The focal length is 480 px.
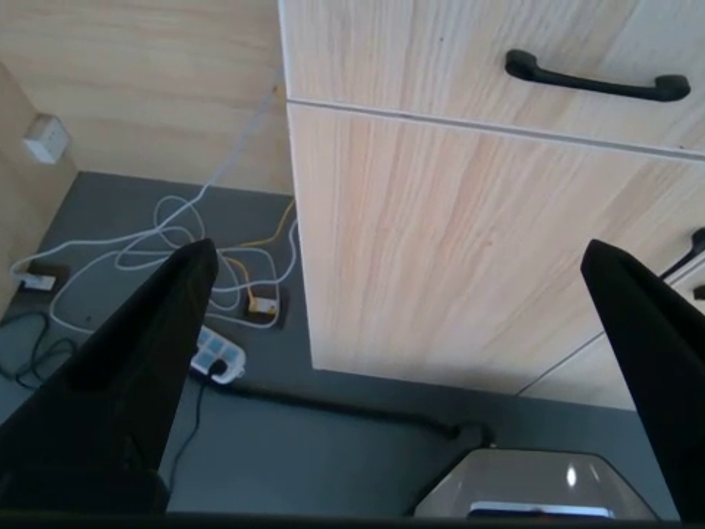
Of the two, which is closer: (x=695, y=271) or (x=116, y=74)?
(x=695, y=271)

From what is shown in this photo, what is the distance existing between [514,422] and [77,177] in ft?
3.991

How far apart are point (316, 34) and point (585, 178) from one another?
0.269 meters

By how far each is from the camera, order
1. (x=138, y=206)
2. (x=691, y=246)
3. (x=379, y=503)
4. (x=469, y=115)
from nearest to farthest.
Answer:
(x=469, y=115), (x=691, y=246), (x=379, y=503), (x=138, y=206)

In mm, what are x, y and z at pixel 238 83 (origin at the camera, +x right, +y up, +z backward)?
(-225, 363, -982)

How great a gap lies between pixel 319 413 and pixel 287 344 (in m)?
0.169

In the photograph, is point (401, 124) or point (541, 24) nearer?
point (541, 24)

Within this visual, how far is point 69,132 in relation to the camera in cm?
117.2

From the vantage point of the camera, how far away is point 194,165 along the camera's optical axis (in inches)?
47.33

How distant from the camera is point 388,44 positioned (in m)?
0.347

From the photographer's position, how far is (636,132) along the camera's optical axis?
386 mm

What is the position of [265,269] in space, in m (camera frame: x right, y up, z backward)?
(-0.204, -0.011, -1.160)

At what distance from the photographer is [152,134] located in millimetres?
1134

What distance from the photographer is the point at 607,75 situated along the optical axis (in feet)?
1.132

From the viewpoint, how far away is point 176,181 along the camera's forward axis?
1.262 m

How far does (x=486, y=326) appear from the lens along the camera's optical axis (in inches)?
29.31

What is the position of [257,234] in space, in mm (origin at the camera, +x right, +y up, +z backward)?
(-229, 75, -1200)

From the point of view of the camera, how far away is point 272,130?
1.072m

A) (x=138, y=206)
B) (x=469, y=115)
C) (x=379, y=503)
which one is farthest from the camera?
(x=138, y=206)

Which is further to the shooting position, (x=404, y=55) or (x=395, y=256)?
(x=395, y=256)

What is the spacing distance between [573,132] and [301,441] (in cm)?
83.2

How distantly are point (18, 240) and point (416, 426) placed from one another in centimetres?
97.2

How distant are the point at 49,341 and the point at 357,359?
0.682m
